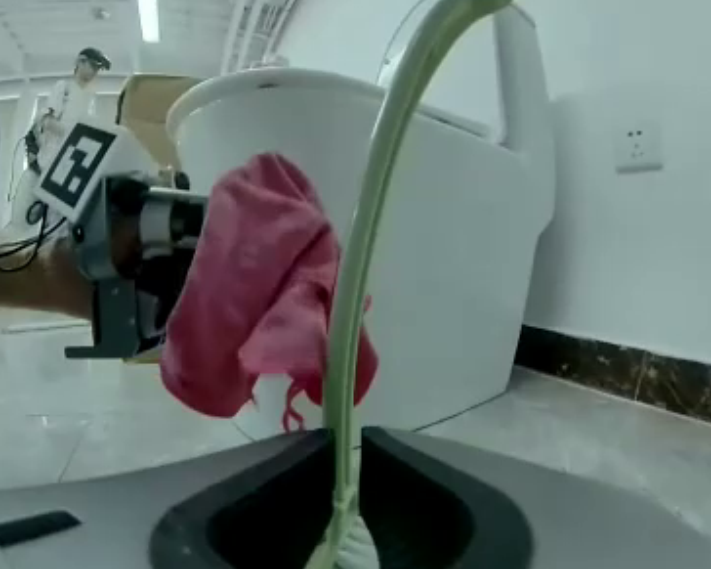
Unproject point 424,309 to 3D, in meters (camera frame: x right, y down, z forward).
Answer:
(0.080, 0.029, 0.332)

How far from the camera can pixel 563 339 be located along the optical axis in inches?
19.07

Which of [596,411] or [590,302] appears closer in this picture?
[596,411]

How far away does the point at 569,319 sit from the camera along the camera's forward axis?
0.48 m

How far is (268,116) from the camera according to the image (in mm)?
233

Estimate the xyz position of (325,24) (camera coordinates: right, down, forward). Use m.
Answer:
(-0.185, -1.718, 1.574)

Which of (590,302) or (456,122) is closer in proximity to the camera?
(456,122)

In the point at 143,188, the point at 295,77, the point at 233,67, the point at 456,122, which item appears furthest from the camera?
the point at 233,67

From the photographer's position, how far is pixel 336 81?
0.799 ft

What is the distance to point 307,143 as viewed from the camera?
24.5 centimetres

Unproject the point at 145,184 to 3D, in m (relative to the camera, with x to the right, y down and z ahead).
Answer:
(-0.118, -0.057, 0.140)

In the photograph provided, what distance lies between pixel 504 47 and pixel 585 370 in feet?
1.81

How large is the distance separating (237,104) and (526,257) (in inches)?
16.18

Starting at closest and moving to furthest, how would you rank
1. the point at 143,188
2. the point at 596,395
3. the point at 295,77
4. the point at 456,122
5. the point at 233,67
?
the point at 143,188, the point at 295,77, the point at 456,122, the point at 596,395, the point at 233,67

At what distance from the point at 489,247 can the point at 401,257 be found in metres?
0.14

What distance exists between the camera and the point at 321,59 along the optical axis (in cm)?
164.5

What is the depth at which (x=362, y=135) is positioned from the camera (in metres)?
0.26

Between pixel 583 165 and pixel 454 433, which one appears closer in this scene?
pixel 454 433

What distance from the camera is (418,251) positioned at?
31.4cm

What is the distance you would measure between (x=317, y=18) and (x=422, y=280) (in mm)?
2361

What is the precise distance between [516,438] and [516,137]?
1.318 feet

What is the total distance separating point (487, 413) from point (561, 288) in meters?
0.28

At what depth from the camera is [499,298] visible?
38.7cm
